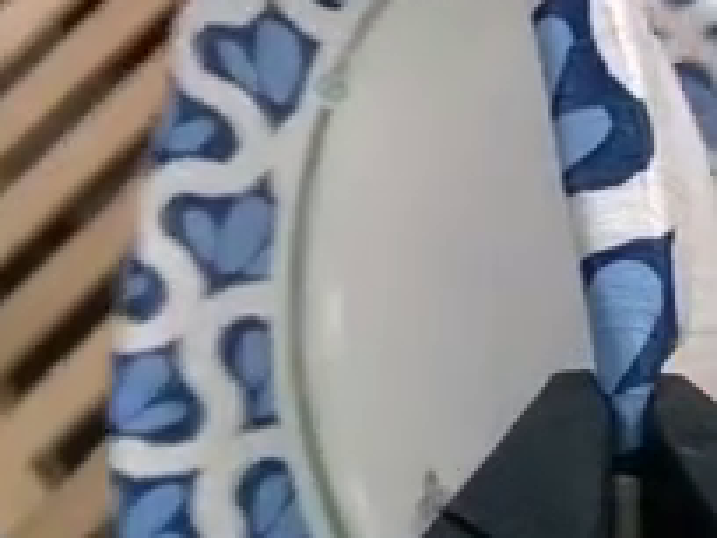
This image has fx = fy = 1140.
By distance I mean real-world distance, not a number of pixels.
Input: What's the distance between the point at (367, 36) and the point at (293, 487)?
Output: 0.088 metres
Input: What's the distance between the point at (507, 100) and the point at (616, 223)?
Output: 0.086 metres
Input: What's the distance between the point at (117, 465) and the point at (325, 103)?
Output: 0.084 metres
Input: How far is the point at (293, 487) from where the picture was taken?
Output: 0.229 metres
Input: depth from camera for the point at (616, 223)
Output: 0.100 metres
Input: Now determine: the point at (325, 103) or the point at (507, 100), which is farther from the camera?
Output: The point at (325, 103)
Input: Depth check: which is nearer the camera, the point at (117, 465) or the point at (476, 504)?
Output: The point at (476, 504)
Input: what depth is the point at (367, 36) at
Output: 0.211 metres
